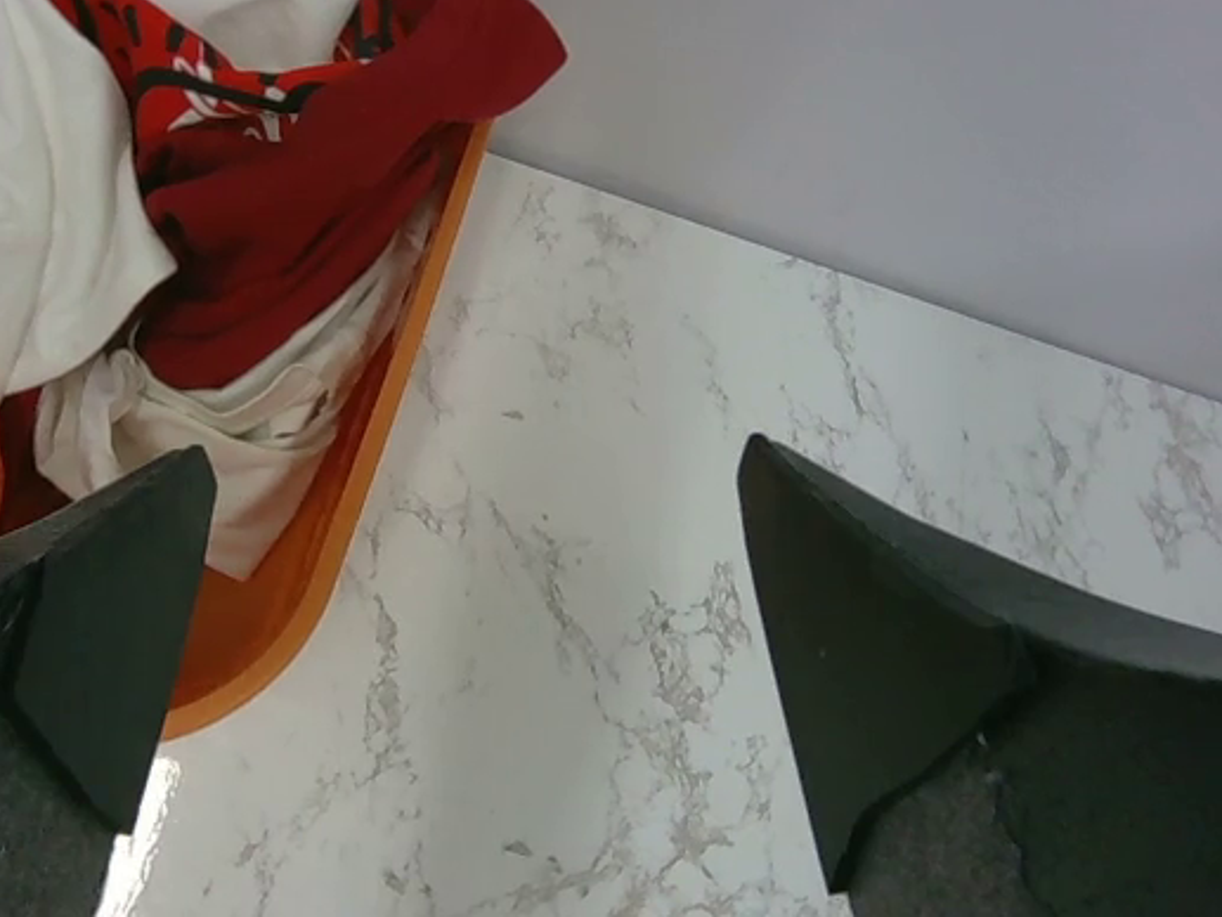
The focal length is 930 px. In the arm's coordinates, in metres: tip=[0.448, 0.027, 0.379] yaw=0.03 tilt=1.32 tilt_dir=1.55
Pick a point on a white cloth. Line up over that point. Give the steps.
White cloth: pixel (107, 419)
Going straight down, the gripper lands at: (338, 688)
Error right in the image ≈ -0.107 m
Error up in the image ≈ 0.091 m
Image right, in the arm's axes = (cos(yaw), sin(yaw)) = (cos(0.03), sin(0.03)) = (1.000, 0.030)
Image up, in the arm's axes = (-sin(yaw), cos(yaw)) = (-0.030, 1.000)
Move = error right · image right + error up · image up = -0.107 · (1.000, 0.030) + 0.091 · (-0.030, 1.000) = (-0.110, 0.088) m
Target = tip + move = (0.448, 0.027) + (-0.110, 0.088) = (0.338, 0.115) m
Length of the move = √((-0.110)² + 0.088²) = 0.141 m
Lined up before the move (within 0.02 m)? 0.141 ≥ 0.02, so no
